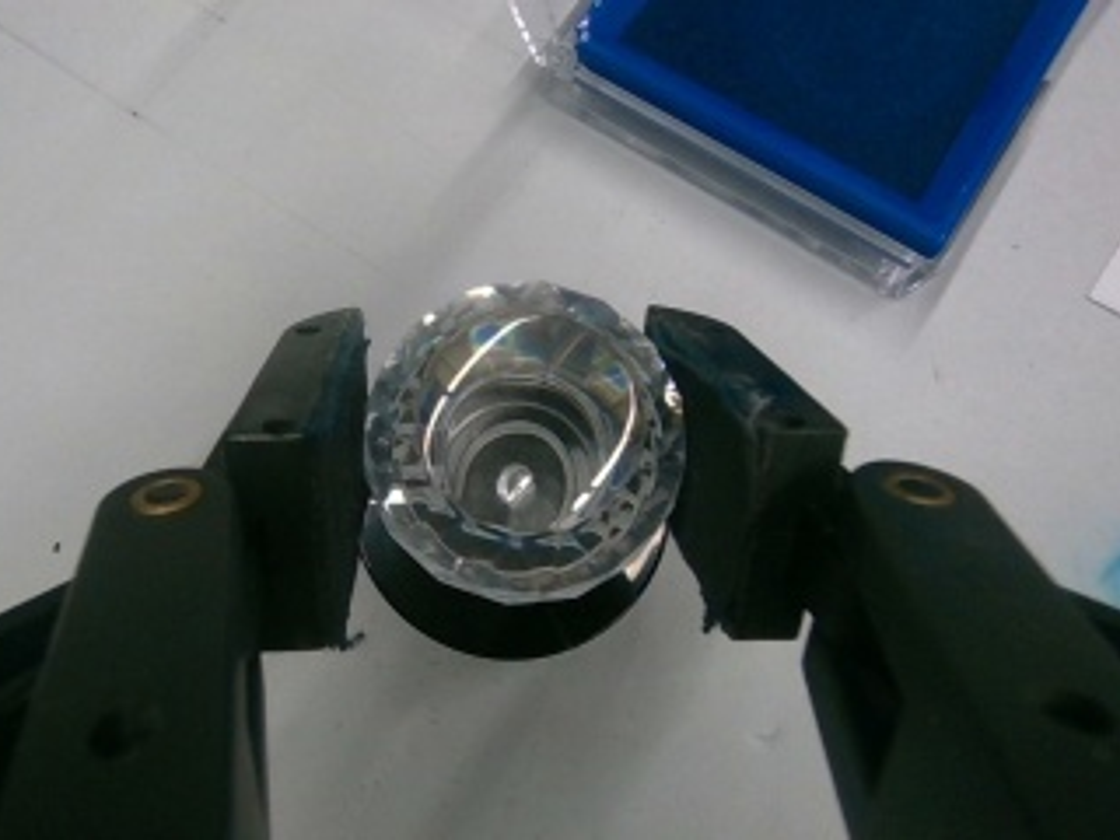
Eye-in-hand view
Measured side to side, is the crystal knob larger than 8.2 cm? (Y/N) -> N
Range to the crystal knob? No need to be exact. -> 10 cm
